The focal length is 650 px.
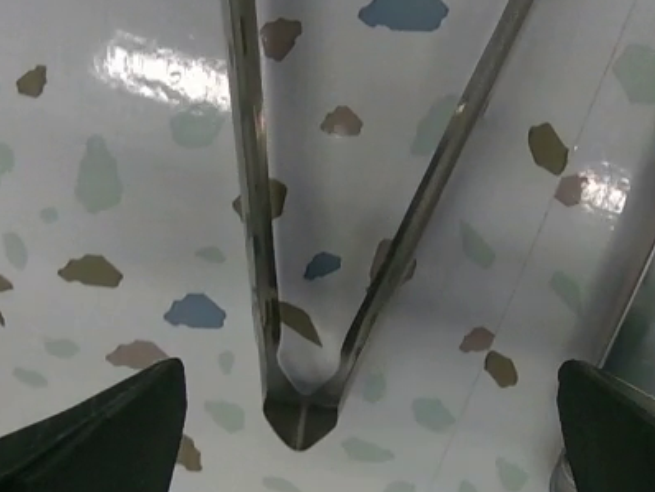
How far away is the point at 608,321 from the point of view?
0.573ft

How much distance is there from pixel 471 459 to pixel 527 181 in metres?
0.095

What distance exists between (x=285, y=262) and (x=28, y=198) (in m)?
0.073

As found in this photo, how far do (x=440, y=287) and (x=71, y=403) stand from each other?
0.129 meters

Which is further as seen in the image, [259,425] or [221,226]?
[259,425]

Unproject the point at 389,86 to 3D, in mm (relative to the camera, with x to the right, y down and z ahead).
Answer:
(15, -38, 158)

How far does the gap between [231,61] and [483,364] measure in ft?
0.354

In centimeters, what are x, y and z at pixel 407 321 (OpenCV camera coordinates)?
(2.3, 2.2, 18.5)

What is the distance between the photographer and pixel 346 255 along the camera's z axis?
0.587 feet

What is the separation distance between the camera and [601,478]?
11.6 cm

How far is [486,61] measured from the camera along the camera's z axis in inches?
5.99

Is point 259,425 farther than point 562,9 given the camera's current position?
Yes

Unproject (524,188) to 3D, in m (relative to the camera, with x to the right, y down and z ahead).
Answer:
(0.050, -0.015, 0.163)

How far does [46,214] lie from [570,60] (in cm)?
14.4

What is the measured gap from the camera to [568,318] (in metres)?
0.176

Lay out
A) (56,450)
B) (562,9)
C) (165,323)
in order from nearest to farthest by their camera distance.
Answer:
1. (56,450)
2. (562,9)
3. (165,323)

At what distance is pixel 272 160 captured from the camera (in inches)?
6.72

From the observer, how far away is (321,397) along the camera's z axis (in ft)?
0.657

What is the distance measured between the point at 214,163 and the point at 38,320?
0.080 m

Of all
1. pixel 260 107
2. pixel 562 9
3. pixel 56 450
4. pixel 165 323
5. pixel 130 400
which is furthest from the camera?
pixel 165 323

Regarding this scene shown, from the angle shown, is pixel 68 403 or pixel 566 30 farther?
pixel 68 403

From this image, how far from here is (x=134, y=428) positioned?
119mm

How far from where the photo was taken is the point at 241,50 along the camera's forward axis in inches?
6.31
